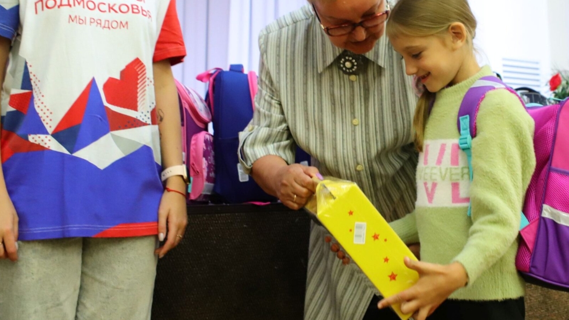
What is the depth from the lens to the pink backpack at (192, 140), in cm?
197.9
